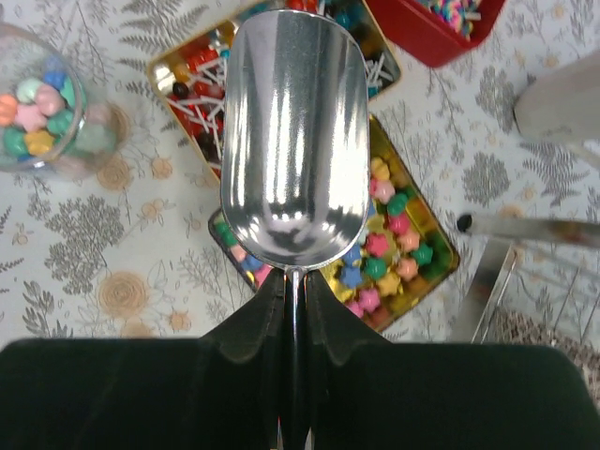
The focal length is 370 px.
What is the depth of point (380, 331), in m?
0.341
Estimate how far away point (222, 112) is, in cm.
31.7
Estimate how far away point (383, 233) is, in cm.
36.4
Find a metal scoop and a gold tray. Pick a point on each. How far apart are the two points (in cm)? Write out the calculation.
Metal scoop: at (294, 173), depth ≈ 13.3 cm
Gold tray: at (170, 67), depth ≈ 30.3 cm
Gap in the image plane ≈ 15.5 cm
Depth gap = 30.3 − 13.3 = 17.0 cm
Total distance = √(gap in the image plane² + depth gap²) = √(15.5² + 17.0²) = 23.0 cm
